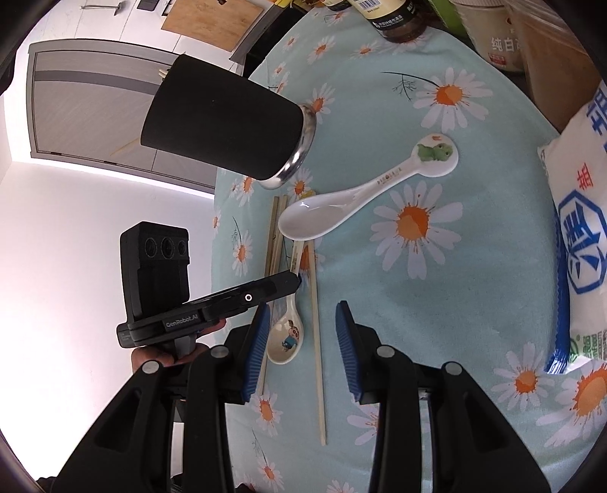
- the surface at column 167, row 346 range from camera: 17.1 centimeters
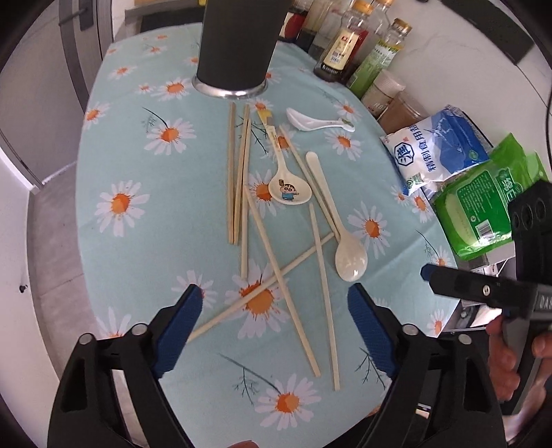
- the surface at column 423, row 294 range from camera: 23.1 centimeters
